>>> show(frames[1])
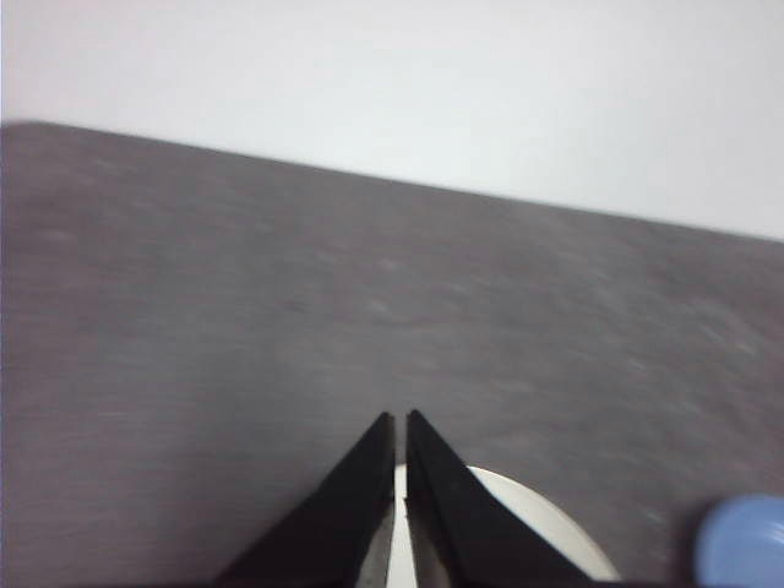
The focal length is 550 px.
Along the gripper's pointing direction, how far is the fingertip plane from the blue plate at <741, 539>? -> 20.9 cm more.
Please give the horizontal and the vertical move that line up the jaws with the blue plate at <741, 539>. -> Jog 24.4 cm right and 23.5 cm down.
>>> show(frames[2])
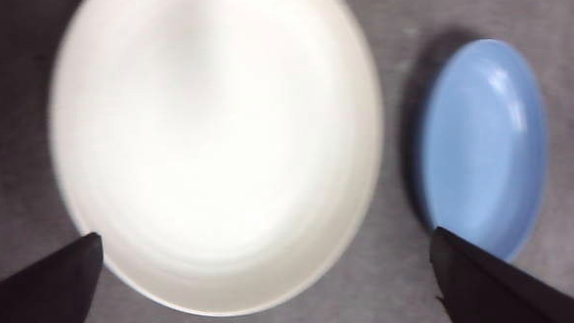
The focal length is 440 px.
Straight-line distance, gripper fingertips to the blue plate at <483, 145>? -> Around 35.2 cm, I'd say.
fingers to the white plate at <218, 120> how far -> Roughly 14.1 cm.
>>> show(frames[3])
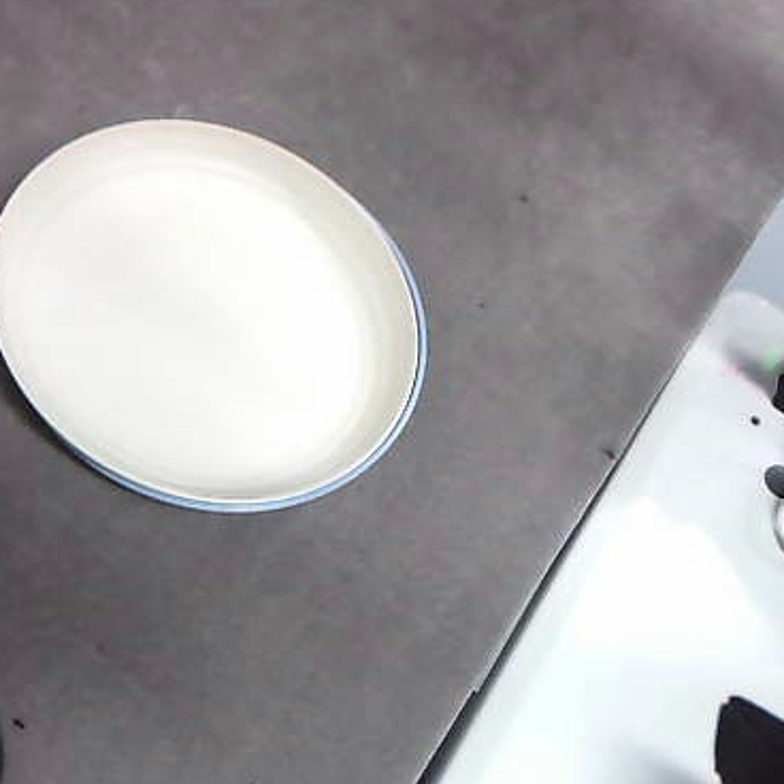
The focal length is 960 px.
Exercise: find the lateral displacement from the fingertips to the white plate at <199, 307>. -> 8.3 cm left, approximately.
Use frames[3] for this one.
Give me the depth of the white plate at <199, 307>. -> Depth: 48.3 cm.
